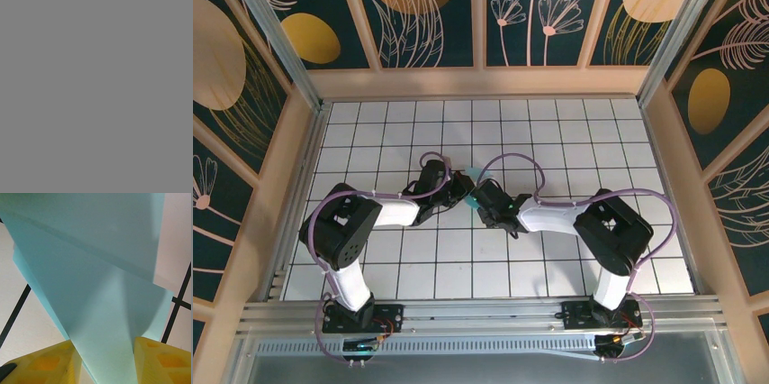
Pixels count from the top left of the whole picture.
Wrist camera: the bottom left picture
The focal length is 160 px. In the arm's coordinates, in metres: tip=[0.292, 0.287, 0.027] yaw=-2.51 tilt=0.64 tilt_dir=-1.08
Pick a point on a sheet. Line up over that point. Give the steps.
Sheet: pixel (96, 268)
Going straight down, the gripper lands at: (106, 344)
Offset right in the image ≈ -0.006 m
Offset up in the image ≈ 0.050 m
Image right, in the arm's axes = (cos(yaw), sin(yaw)) = (cos(-2.51), sin(-2.51)) = (-0.807, -0.590)
Image up, in the arm's axes = (-sin(yaw), cos(yaw)) = (0.590, -0.807)
Move = offset right · image right + offset up · image up = -0.006 · (-0.807, -0.590) + 0.050 · (0.590, -0.807) = (0.034, -0.037) m
Goal = tip + move = (0.292, 0.287) + (0.034, -0.037) = (0.326, 0.250) m
Distance to move = √(0.034² + (-0.037)²) = 0.050 m
Already lined up (within 0.02 m)? 0.050 ≥ 0.02, so no
